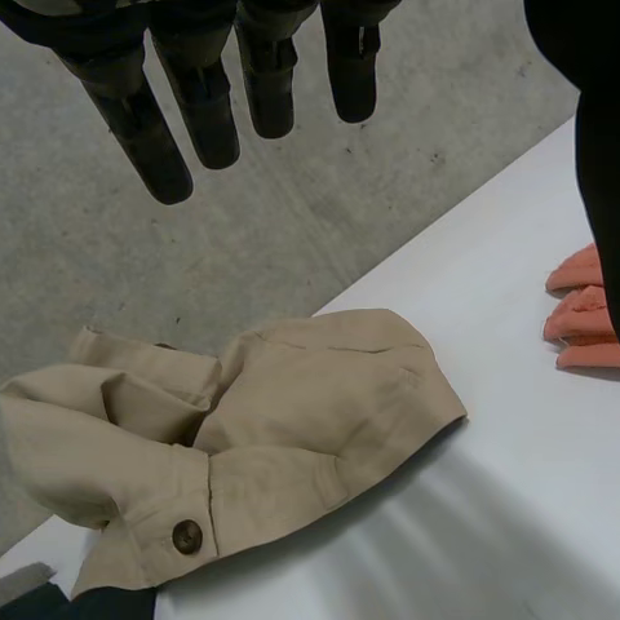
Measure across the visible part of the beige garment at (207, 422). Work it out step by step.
Actual span ≈ 30.4 cm
Edges: (30, 492), (424, 339)
Span in the image = √((424 − 30)² + (492 − 339)²) = 423 px
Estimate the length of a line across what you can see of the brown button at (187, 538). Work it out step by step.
Actual span ≈ 1.8 cm
Edges: (179, 522), (194, 552)
Span in the image = √((194 − 179)² + (552 − 522)²) = 34 px
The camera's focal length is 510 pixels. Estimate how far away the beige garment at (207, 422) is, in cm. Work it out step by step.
Depth = focal length × actual span ÷ span in the image = 510 × 30.4 ÷ 423 = 36.7 cm
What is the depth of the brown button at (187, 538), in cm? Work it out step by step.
Depth = focal length × actual span ÷ span in the image = 510 × 1.8 ÷ 34 = 27.0 cm
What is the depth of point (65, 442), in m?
0.34
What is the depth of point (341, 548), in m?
0.27
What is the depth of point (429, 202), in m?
0.74
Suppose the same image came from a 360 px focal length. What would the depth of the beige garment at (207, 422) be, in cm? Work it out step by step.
Depth = focal length × actual span ÷ span in the image = 360 × 30.4 ÷ 423 = 25.9 cm
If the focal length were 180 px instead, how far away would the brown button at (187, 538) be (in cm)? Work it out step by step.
Depth = focal length × actual span ÷ span in the image = 180 × 1.8 ÷ 34 = 9.5 cm
